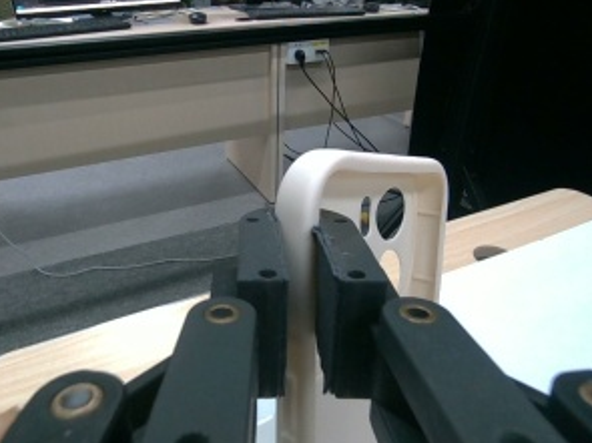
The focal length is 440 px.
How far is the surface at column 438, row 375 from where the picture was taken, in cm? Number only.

5.9

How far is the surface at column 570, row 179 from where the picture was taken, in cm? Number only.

128.0

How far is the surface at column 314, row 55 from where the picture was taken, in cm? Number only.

162.2

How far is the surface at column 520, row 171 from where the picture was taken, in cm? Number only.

141.3

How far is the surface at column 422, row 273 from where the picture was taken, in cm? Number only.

19.5

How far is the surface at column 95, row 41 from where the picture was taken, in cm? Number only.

101.7

